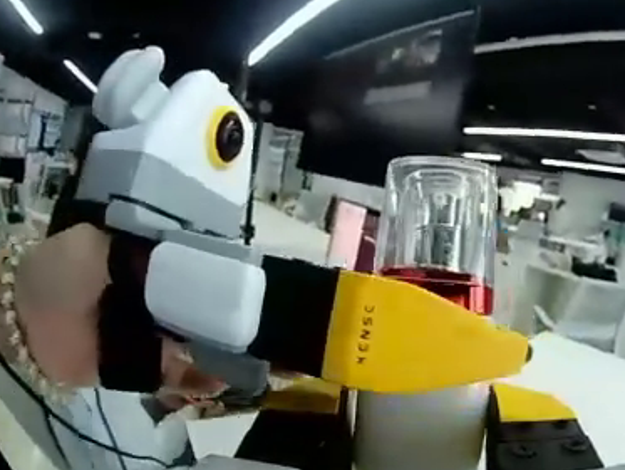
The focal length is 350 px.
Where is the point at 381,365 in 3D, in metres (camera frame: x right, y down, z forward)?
(0.013, 0.027, 0.069)

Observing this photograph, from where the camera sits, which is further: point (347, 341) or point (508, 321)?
point (508, 321)

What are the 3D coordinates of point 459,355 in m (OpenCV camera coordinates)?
(0.031, 0.027, 0.069)

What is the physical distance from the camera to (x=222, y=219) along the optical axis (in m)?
0.16

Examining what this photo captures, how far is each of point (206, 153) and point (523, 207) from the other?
6473 mm

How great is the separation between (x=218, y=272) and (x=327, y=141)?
0.86 m

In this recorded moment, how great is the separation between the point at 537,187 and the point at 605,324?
470.9 centimetres

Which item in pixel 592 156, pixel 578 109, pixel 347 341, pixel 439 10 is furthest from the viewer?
pixel 592 156

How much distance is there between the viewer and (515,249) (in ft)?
9.27

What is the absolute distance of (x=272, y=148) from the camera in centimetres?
577.5

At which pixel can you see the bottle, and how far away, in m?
(434, 229), 0.091 m

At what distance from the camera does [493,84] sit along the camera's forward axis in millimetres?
3719

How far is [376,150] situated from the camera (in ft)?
2.31

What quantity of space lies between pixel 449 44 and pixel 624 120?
4.62 m

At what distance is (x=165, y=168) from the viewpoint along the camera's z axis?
0.413 ft

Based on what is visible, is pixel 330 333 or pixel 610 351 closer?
pixel 330 333

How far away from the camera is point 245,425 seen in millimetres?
569

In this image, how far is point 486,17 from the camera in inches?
95.32
